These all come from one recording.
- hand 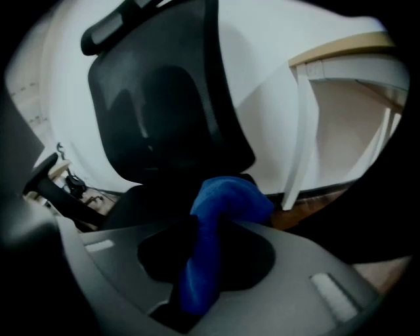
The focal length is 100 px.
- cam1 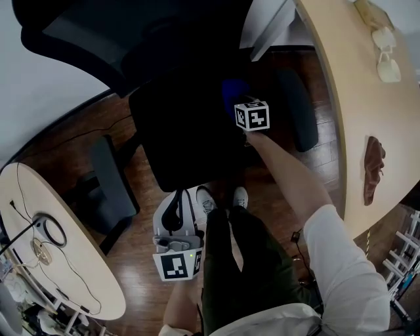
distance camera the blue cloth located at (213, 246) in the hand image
0.083 metres.
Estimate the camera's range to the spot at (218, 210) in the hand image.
It's 0.096 metres away.
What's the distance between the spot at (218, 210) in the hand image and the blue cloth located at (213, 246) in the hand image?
About 0.037 metres apart.
